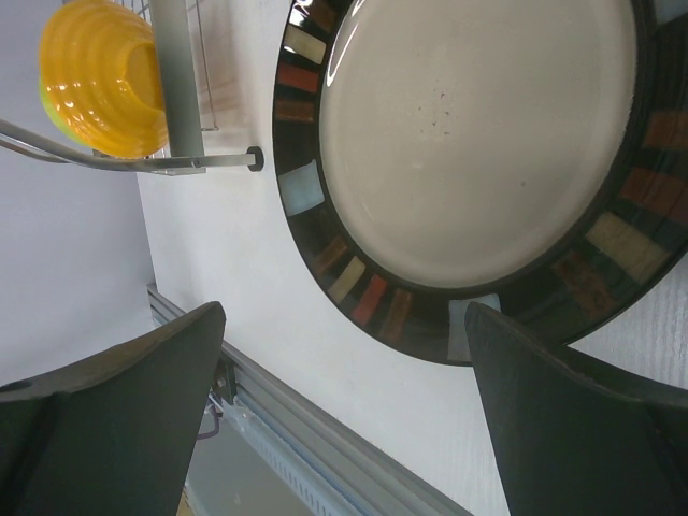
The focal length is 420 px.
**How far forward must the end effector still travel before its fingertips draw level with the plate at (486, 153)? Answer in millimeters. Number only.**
68

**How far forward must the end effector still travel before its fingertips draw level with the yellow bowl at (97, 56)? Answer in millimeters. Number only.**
243

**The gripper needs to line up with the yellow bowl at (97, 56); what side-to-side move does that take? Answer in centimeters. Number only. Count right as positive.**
-18.9

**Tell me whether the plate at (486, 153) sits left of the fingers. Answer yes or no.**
No

